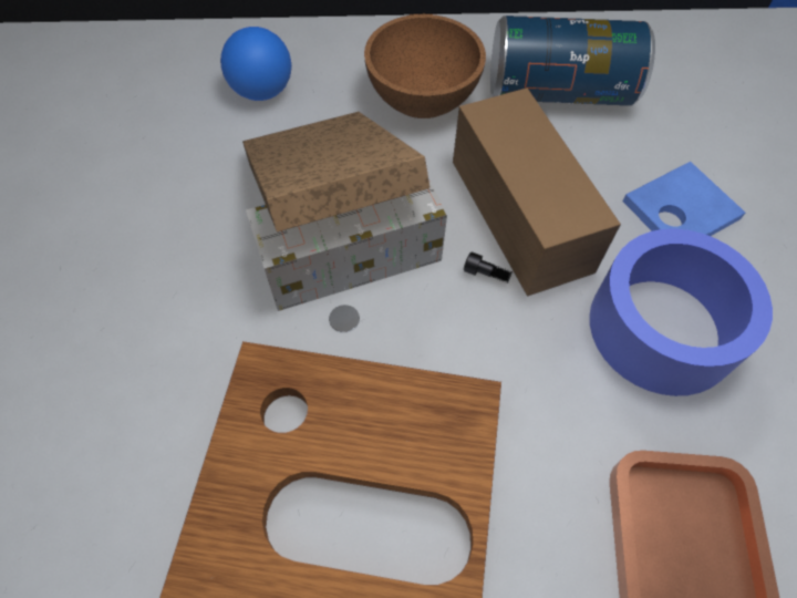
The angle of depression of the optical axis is 60°.
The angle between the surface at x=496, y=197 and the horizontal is 90°.
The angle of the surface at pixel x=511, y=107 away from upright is 90°.
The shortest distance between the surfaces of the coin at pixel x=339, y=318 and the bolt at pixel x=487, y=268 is 82 mm.
